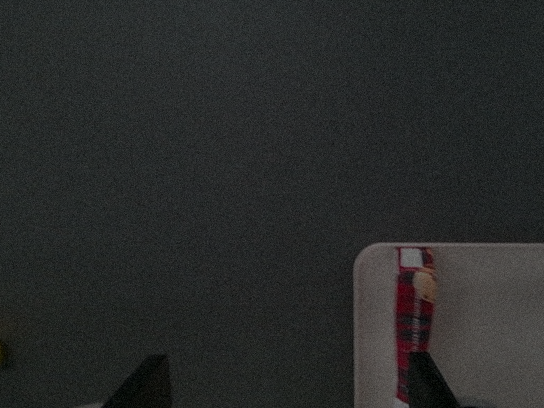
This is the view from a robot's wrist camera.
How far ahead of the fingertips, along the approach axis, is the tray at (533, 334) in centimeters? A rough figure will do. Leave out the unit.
29

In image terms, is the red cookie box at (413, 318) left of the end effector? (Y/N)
N

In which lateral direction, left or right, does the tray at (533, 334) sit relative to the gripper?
right

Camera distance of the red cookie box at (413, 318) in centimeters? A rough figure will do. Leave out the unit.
43

